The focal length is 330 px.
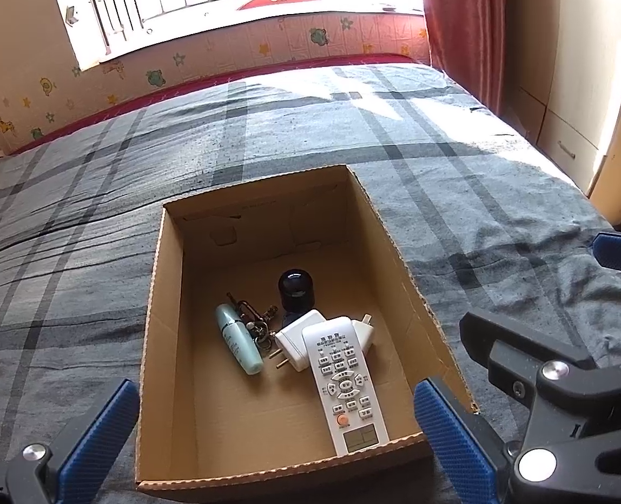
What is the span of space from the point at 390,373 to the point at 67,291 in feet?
1.58

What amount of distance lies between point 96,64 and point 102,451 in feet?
5.19

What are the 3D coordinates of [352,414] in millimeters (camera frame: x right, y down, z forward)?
(38, 137, 257)

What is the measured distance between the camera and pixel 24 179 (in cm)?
75.7

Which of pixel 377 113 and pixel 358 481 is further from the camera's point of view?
pixel 377 113

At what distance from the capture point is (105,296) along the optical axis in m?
0.41

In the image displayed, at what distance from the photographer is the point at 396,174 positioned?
0.55 meters

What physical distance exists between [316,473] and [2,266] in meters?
0.74

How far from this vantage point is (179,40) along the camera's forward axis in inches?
43.07

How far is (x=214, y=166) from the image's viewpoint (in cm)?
61.6

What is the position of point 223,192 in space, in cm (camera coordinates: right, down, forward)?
(-9.6, -6.8, 36.1)

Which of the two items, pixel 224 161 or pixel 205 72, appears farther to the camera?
pixel 205 72

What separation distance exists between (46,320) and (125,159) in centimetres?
47.1

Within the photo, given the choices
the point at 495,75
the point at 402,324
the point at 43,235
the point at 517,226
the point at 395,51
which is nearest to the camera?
the point at 402,324

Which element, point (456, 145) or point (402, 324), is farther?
point (456, 145)

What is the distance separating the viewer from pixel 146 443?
174 mm

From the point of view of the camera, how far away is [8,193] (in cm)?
71.5

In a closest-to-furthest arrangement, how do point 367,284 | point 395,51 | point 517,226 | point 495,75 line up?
point 367,284 < point 517,226 < point 495,75 < point 395,51

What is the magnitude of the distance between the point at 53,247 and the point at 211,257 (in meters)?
0.38

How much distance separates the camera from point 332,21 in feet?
3.76

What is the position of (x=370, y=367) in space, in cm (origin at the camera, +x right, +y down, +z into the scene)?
(6.2, 11.3, 31.3)

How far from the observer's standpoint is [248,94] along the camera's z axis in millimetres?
854

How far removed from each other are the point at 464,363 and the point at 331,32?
136.4 centimetres
